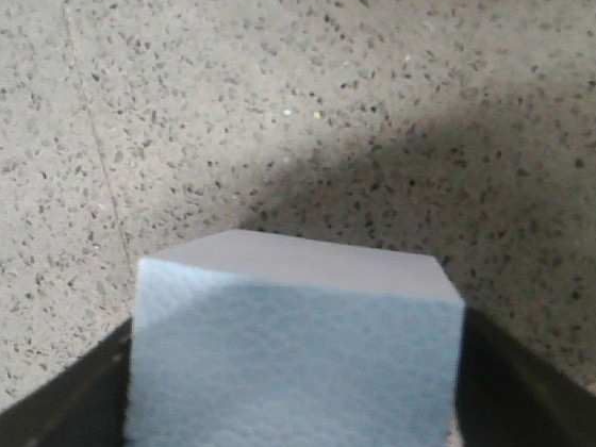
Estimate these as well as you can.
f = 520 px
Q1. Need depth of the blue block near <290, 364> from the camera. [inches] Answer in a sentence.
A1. The estimated depth of the blue block near <290, 364> from the camera is 3.7 in.

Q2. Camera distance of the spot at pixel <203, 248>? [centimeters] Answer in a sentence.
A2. Along the camera's viewing axis, the spot at pixel <203, 248> is 11.7 cm out.

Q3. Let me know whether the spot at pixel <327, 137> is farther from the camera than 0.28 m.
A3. no

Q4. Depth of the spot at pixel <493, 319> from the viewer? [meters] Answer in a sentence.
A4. The estimated depth of the spot at pixel <493, 319> from the camera is 0.147 m.

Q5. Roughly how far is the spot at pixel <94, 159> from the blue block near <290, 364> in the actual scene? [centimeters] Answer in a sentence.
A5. The real-world distance between the spot at pixel <94, 159> and the blue block near <290, 364> is approximately 10.5 cm.

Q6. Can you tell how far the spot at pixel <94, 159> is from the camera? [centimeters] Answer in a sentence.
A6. From where the picture was taken, the spot at pixel <94, 159> is about 16.5 cm away.

